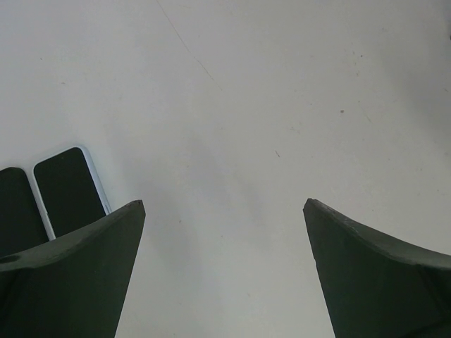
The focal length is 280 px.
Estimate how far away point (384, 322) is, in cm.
7.6
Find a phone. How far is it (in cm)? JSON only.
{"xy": [71, 193], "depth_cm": 35.2}
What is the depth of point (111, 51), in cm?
38.5
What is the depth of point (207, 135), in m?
0.365
